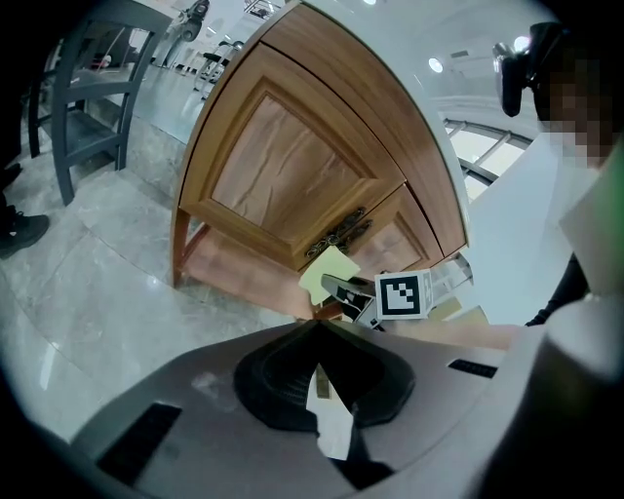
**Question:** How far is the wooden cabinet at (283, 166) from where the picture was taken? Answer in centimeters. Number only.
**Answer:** 18.8

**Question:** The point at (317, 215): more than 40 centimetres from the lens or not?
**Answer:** No.

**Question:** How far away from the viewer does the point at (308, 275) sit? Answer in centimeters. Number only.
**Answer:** 31.1

